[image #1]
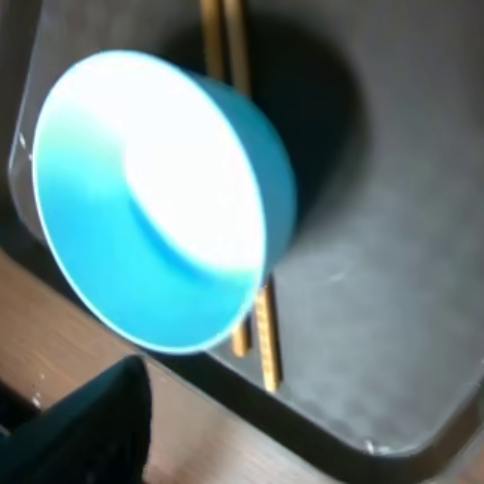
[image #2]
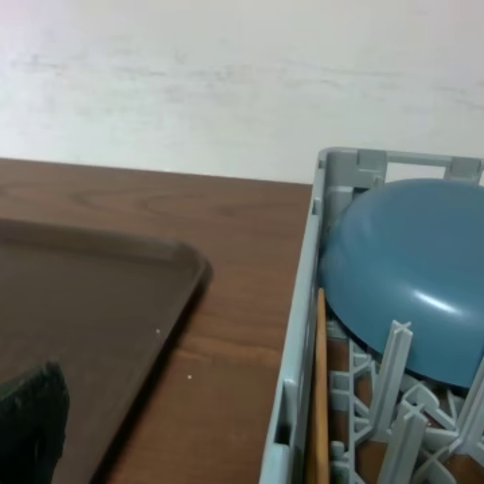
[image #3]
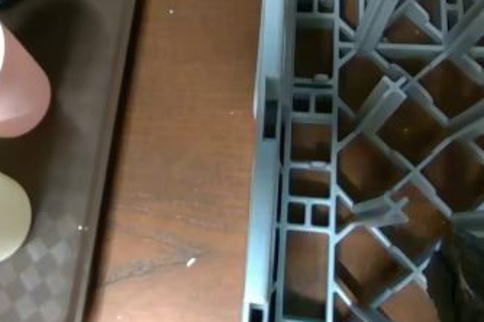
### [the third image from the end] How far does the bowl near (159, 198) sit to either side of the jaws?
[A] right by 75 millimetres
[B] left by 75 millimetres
B

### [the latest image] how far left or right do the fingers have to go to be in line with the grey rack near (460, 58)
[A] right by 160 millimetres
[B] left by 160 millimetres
A

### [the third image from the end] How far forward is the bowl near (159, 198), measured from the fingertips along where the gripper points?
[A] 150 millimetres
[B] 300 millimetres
A

